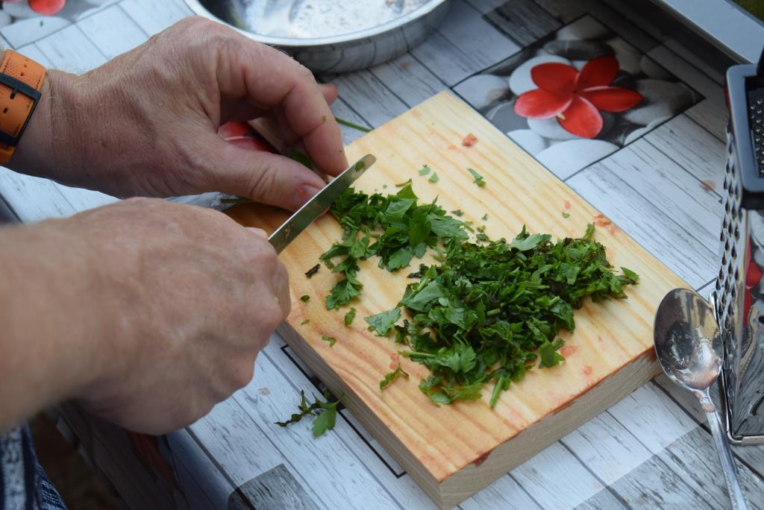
check: width of the loose herb sprig on table < 0.01 m?
No.
How far into the scene is the spoon bowl located at 688,340, counting from the camera, in m? Round it.
0.63 m.
